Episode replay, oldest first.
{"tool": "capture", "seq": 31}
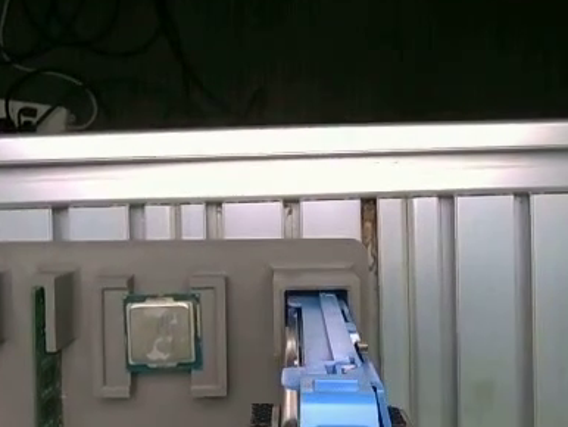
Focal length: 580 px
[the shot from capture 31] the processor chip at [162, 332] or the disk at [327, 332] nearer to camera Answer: the disk
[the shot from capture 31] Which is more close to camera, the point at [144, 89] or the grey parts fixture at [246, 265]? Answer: the grey parts fixture at [246, 265]
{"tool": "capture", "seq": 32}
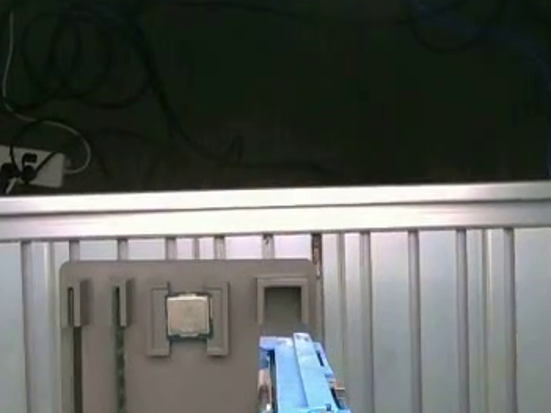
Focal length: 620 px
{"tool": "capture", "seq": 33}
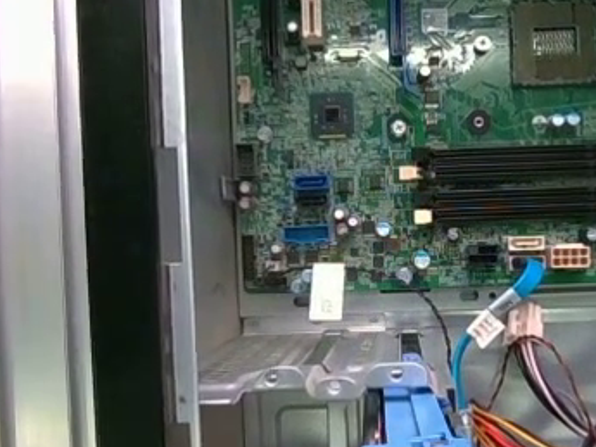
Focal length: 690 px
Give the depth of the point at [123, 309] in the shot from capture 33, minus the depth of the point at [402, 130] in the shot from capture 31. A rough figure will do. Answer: -11 centimetres
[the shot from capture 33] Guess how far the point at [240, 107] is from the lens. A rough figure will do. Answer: ~34 centimetres
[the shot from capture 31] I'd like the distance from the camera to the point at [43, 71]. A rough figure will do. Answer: ~113 centimetres
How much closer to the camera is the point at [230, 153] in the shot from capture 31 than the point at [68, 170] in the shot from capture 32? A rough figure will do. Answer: 104 centimetres
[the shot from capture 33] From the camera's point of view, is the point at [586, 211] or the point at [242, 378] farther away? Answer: the point at [586, 211]
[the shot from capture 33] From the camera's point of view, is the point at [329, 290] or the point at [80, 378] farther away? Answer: the point at [80, 378]
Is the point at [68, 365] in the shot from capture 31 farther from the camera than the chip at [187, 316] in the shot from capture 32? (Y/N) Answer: N
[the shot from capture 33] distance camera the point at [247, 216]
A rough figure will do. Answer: ~34 centimetres
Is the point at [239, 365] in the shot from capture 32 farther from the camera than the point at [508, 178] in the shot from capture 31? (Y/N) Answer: Y
